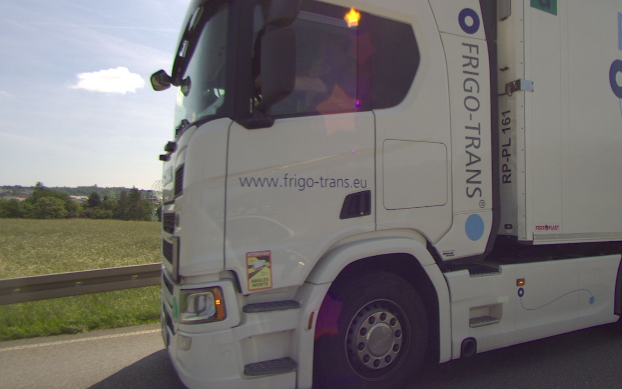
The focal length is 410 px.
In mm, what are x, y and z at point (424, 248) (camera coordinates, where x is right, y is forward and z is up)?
(947, 3292, -423)

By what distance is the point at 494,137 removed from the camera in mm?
3635

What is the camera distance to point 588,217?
413 cm

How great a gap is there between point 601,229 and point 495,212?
5.34ft

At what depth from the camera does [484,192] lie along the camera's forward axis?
357cm

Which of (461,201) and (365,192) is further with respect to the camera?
(461,201)

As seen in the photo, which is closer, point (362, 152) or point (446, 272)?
point (362, 152)

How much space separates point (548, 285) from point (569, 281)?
0.36m

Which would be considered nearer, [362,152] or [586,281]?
[362,152]

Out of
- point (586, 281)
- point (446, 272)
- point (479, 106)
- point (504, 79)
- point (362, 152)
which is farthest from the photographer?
point (586, 281)

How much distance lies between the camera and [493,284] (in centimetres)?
361

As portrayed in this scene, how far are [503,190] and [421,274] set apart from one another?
45.8 inches

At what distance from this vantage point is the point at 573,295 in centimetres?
399

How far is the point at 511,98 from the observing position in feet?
12.4

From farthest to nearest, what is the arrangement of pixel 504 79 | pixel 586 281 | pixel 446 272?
1. pixel 586 281
2. pixel 504 79
3. pixel 446 272

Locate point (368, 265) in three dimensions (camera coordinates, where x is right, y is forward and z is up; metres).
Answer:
(0.47, 3.23, -0.55)

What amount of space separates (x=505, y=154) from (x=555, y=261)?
4.72 ft

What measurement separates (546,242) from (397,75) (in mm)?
2288

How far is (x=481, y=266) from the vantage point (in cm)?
350

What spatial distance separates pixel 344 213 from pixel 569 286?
265 cm

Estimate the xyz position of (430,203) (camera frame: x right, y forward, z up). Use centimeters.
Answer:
(100, 333, -7)

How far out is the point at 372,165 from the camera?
3141 millimetres

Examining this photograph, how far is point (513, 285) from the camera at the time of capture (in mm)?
3785
